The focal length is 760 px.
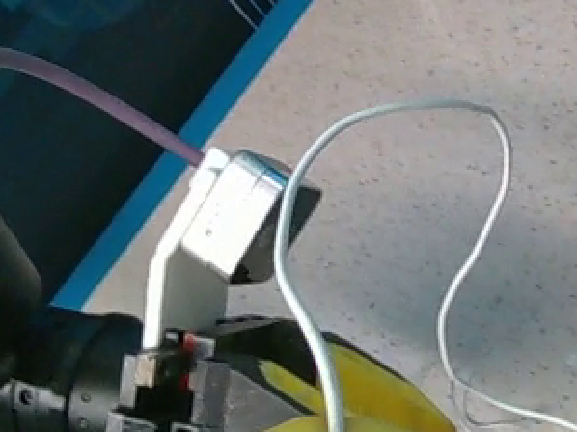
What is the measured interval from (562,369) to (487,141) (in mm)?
190

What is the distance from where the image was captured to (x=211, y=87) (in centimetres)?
84.8

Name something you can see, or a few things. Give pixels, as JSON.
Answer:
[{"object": "white cable", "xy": [504, 182]}]

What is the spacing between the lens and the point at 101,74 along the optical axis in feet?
2.52

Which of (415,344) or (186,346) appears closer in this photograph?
(186,346)

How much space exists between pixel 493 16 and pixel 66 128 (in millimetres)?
425

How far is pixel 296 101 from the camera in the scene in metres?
0.72

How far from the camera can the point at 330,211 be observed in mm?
610

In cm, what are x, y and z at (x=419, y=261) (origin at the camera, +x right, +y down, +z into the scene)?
(9.3, 3.2, 53.0)

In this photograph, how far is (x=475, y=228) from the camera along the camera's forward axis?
51.6 centimetres

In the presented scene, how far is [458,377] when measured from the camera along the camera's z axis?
0.46m

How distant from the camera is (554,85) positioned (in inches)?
21.31

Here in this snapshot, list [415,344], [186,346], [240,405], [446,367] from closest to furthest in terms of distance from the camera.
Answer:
[240,405]
[186,346]
[446,367]
[415,344]

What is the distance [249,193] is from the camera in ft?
0.84

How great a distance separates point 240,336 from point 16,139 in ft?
1.77

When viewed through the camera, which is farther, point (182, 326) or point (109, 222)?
point (109, 222)

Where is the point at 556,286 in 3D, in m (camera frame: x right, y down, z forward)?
(0.164, 0.043, 0.456)

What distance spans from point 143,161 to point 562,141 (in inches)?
18.40
